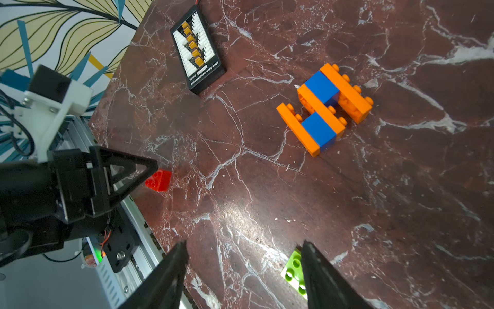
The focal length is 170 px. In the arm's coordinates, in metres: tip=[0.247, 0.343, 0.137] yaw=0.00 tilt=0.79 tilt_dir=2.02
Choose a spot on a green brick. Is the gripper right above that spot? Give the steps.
Green brick: at (292, 274)
Where the gripper would land: (285, 220)
Gap right in the picture ≈ 0.007 m
Gap up in the picture ≈ -0.049 m
Picture right, in the arm's axes = (cos(yaw), sin(yaw)) = (cos(0.00), sin(0.00)) = (1.000, 0.000)
Picture up, in the arm's axes = (-sin(yaw), cos(yaw)) = (0.000, 1.000)
Move = gap right · picture right + gap up · picture up = 0.007 · (1.000, 0.000) + (-0.049) · (0.000, 1.000) = (0.007, -0.049) m
Goal = tip + move = (0.247, 0.343) + (0.007, -0.049) = (0.254, 0.294) m
Length of the move = √(0.007² + (-0.049)²) = 0.049 m
Lined up (within 0.02 m)? 0.049 ≥ 0.02, so no
